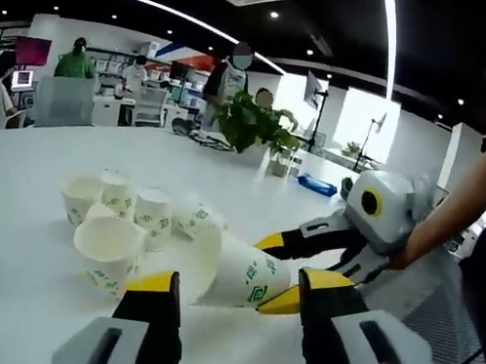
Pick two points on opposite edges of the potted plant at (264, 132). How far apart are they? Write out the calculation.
Physical size ≈ 37.7 cm
Opposite edges: (218, 113), (298, 147)
Apparent size = √((298 − 218)² + (147 − 113)²) = 87 px
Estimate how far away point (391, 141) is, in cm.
430.9
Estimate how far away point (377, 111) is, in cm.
451.3
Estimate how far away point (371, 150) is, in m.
4.669
